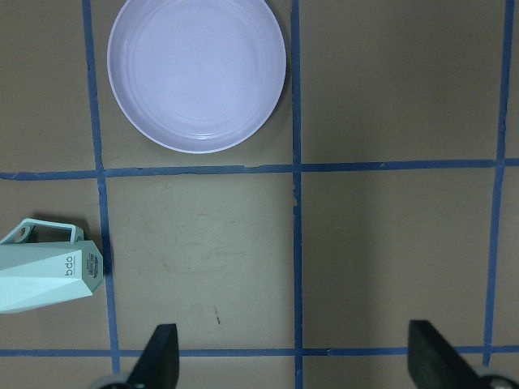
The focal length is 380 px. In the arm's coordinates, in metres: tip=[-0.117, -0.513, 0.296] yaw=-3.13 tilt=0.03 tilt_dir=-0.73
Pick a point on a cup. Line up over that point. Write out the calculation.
Cup: at (49, 272)
Going straight down, the gripper lands at: (279, 219)
Offset right in the image ≈ -0.255 m
Offset up in the image ≈ -0.044 m
Image right, in the arm's axes = (cos(yaw), sin(yaw)) = (cos(-3.13), sin(-3.13)) = (-1.000, -0.012)
Image up, in the arm's axes = (-sin(yaw), cos(yaw)) = (0.012, -1.000)
Move = offset right × image right + offset up × image up = -0.255 × (-1.000, -0.012) + (-0.044) × (0.012, -1.000) = (0.254, 0.047) m
Target = tip + move = (-0.117, -0.513) + (0.254, 0.047) = (0.137, -0.466) m
Length of the move = √(0.254² + 0.047²) = 0.258 m
Lined up already (within 0.02 m)? 0.258 ≥ 0.02, so no
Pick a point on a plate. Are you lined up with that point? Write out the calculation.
Plate: at (196, 73)
Going straight down, the gripper lands at: (279, 219)
Offset right in the image ≈ -0.092 m
Offset up in the image ≈ 0.176 m
Image right, in the arm's axes = (cos(yaw), sin(yaw)) = (cos(-3.13), sin(-3.13)) = (-1.000, -0.012)
Image up, in the arm's axes = (-sin(yaw), cos(yaw)) = (0.012, -1.000)
Move = offset right × image right + offset up × image up = -0.092 × (-1.000, -0.012) + 0.176 × (0.012, -1.000) = (0.094, -0.175) m
Target = tip + move = (-0.117, -0.513) + (0.094, -0.175) = (-0.023, -0.688) m
Length of the move = √(0.094² + (-0.175)²) = 0.199 m
Lined up (within 0.02 m)? 0.199 ≥ 0.02, so no
